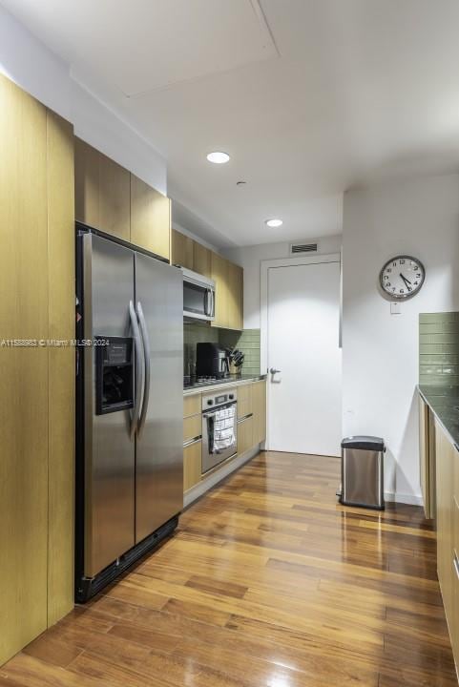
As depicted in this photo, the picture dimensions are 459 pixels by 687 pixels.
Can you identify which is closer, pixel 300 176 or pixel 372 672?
pixel 372 672

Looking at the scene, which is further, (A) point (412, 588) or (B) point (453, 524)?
(A) point (412, 588)

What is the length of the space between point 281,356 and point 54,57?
146 inches

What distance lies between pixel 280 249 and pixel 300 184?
1692 millimetres

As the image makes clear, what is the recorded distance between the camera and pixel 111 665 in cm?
154

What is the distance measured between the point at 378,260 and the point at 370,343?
0.69 metres

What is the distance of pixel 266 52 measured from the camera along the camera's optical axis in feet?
6.20

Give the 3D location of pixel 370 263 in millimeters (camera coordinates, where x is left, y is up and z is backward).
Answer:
(-1162, 656, -3451)

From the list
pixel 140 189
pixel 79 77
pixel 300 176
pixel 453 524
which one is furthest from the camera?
pixel 300 176

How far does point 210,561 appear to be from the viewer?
2330mm

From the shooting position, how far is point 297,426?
194 inches

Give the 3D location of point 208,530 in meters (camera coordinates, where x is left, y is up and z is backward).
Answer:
(0.14, -1.23, -2.76)

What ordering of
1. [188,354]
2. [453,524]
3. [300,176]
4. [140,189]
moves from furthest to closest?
[188,354] > [300,176] > [140,189] > [453,524]

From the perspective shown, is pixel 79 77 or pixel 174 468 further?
pixel 174 468

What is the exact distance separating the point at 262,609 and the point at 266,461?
106 inches

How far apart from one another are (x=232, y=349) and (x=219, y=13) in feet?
12.5

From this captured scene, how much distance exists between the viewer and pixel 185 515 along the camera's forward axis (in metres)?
3.00

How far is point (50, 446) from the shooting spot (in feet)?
5.72

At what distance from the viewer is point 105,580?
6.72ft

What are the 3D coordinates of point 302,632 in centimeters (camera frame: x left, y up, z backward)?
(-30, -119, -174)

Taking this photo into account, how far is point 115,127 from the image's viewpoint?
2412 mm

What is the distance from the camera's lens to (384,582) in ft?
6.97

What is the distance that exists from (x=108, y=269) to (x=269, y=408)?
3.41 m
